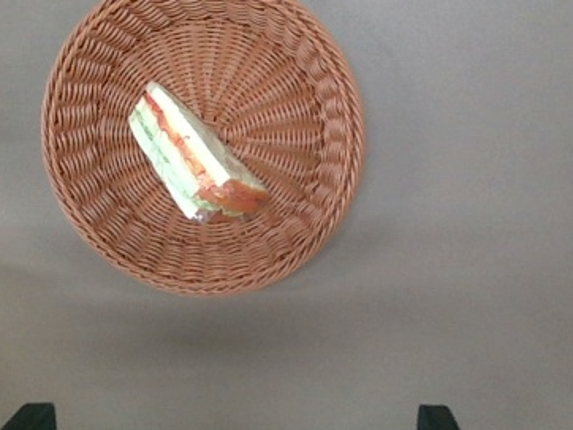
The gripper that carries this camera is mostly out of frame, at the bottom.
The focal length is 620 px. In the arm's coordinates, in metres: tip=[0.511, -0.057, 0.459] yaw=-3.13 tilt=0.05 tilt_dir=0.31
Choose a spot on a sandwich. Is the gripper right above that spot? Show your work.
Sandwich: pixel (195, 155)
Where the gripper would land: (293, 190)
Offset right in the picture ≈ -0.079 m
Offset up in the picture ≈ 0.042 m
Picture right, in the arm's axes = (cos(yaw), sin(yaw)) = (cos(-3.13), sin(-3.13)) = (-1.000, -0.012)
Picture up, in the arm's axes = (-sin(yaw), cos(yaw)) = (0.012, -1.000)
Move = offset right × picture right + offset up × picture up = -0.079 × (-1.000, -0.012) + 0.042 × (0.012, -1.000) = (0.080, -0.041) m
Goal = tip + move = (0.511, -0.057) + (0.080, -0.041) = (0.591, -0.098) m
Distance to move = √(0.080² + (-0.041)²) = 0.090 m
Lined up (within 0.02 m)? 0.090 ≥ 0.02, so no
